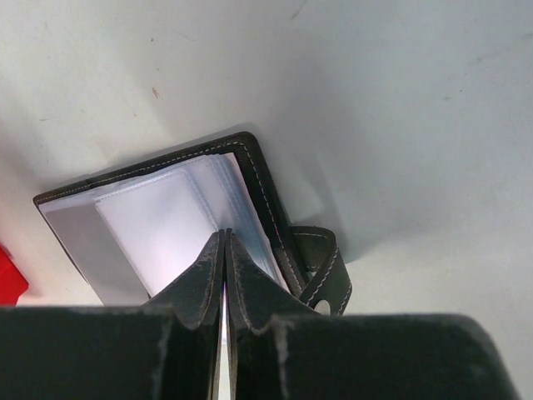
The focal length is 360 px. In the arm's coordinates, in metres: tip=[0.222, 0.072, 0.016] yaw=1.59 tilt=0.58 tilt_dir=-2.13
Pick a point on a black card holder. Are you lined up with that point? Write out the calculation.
Black card holder: pixel (302, 245)
Where the gripper would land: (235, 228)
Error right in the picture ≈ 0.031 m
Error up in the picture ≈ 0.005 m (measured in the arm's xy plane; from this camera angle, the point appears below the landing spot)
Picture right, in the arm's axes = (cos(yaw), sin(yaw)) = (cos(1.59), sin(1.59)) = (-0.019, 1.000)
Picture up, in the arm's axes = (-sin(yaw), cos(yaw)) = (-1.000, -0.019)
Move = error right * picture right + error up * picture up = 0.031 * (-0.019, 1.000) + 0.005 * (-1.000, -0.019) = (-0.006, 0.031) m
Goal = tip + move = (0.222, 0.072) + (-0.006, 0.031) = (0.216, 0.103) m
Distance to move = sqrt((-0.006)^2 + 0.031^2) = 0.032 m
Lined up (within 0.02 m)? 0.032 >= 0.02, so no
